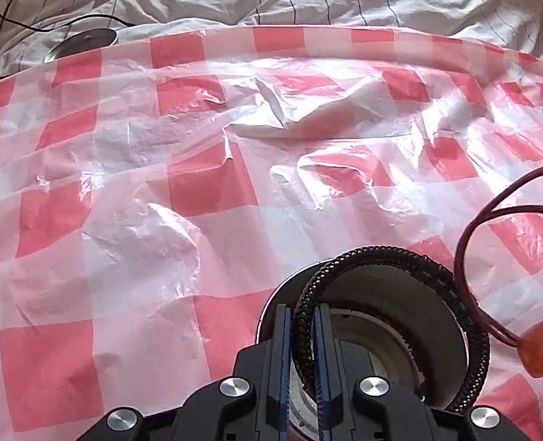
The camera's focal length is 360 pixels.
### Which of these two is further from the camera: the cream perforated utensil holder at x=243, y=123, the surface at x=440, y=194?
No cream perforated utensil holder in this image.

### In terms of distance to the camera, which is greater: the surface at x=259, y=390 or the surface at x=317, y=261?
The surface at x=317, y=261.

